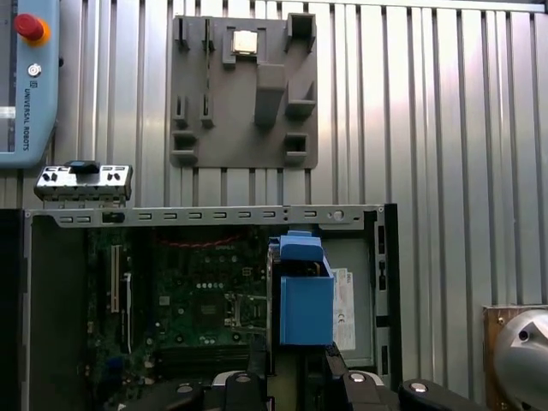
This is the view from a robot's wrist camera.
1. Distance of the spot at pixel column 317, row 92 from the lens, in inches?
Close to 19.2 in.
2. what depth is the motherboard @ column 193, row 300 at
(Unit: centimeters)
I'd estimate 45.1 cm.
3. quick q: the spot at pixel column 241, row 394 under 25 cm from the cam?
Yes
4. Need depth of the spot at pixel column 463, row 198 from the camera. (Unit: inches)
Somewhere near 19.6 in.
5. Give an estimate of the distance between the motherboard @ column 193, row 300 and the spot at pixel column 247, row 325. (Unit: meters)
The distance is about 0.079 m.
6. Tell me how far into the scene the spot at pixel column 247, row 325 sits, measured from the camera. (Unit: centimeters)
Maybe 45.2 cm.
